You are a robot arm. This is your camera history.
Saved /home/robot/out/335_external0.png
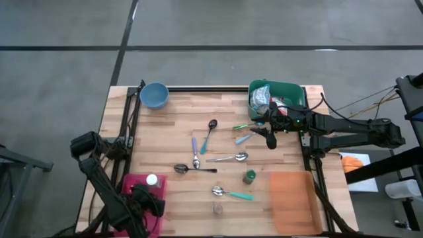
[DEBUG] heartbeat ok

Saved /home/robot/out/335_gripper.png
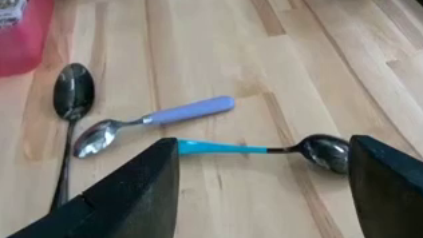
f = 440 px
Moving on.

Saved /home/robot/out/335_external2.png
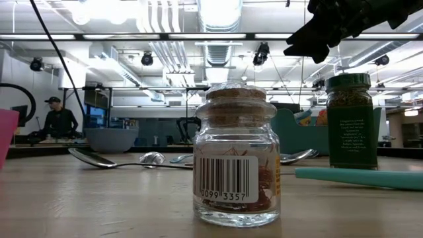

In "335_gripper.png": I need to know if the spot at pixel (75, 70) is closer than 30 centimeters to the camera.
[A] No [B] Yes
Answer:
[A] No
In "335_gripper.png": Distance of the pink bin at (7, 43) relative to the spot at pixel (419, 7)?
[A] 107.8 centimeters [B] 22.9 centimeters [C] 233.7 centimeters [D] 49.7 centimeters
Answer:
[D] 49.7 centimeters
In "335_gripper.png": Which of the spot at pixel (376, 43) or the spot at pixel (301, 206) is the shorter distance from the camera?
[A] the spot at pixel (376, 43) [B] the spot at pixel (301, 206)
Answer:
[B] the spot at pixel (301, 206)
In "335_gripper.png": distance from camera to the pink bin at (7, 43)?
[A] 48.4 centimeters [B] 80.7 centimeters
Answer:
[A] 48.4 centimeters
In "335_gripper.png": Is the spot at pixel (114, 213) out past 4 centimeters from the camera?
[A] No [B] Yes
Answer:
[B] Yes
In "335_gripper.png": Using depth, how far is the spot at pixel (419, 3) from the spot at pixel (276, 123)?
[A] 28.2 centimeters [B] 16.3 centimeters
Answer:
[A] 28.2 centimeters
